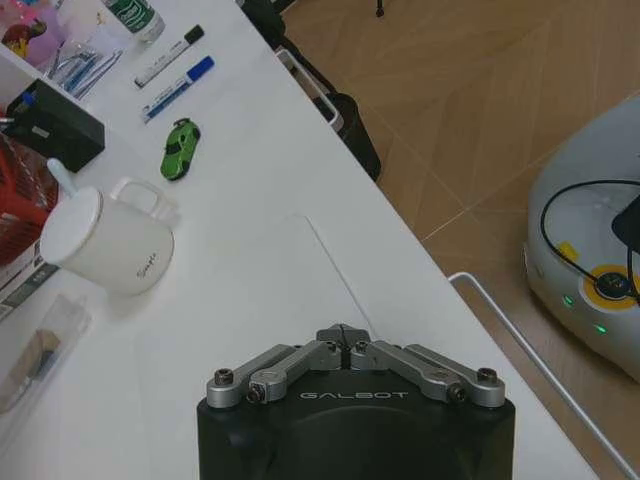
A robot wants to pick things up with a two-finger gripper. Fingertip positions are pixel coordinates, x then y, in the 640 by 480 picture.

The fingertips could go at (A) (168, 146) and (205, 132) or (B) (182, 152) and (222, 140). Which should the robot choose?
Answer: A

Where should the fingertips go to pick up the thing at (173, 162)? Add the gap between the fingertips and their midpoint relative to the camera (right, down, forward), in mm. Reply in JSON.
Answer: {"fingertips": [[161, 156], [207, 142]], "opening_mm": 81, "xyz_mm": [-176, -120, 495]}

